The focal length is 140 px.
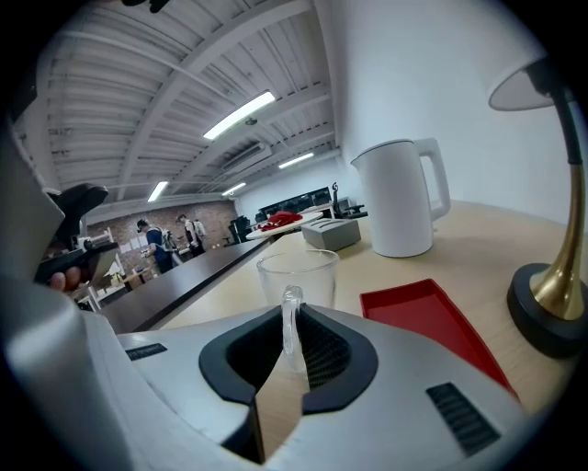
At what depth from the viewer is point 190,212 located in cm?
473.7

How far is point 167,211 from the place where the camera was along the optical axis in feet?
13.108

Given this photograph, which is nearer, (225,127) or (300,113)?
(225,127)

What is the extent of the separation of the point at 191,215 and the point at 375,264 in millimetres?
6267

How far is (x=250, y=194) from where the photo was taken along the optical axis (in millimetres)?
5481

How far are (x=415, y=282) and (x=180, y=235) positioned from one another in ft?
20.032

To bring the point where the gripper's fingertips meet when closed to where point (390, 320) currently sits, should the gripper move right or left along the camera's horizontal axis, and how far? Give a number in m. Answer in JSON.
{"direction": "right", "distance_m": 0.123}

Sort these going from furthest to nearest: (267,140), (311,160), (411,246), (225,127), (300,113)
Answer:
(311,160) → (267,140) → (300,113) → (225,127) → (411,246)

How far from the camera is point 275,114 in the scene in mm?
2230

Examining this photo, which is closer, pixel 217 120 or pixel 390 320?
pixel 390 320

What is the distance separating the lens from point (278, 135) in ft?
11.771

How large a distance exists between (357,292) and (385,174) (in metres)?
0.232

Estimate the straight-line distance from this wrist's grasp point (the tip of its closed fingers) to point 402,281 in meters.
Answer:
0.209

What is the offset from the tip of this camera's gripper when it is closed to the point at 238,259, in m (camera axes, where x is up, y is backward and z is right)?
(-0.067, -0.615, -0.297)

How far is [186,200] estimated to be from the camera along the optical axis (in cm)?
446.5

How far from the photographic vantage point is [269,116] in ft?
7.427

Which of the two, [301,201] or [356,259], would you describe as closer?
[356,259]

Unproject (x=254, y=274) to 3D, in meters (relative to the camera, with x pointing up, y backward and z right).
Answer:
(-0.121, -0.441, -0.129)

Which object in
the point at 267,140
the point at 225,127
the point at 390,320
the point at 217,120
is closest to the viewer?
the point at 390,320

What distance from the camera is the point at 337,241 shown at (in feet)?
1.304

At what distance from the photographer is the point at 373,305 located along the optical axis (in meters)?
0.168

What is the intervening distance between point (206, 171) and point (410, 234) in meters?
5.613

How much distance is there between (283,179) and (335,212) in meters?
2.833

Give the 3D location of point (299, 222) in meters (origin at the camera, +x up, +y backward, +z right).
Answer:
(0.171, -1.502, 0.053)

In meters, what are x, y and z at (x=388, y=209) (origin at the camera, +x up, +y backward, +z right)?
(0.059, -0.252, 0.194)

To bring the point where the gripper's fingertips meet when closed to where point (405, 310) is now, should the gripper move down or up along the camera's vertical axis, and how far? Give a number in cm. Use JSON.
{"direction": "down", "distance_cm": 3.9}

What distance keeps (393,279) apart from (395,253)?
7.8cm
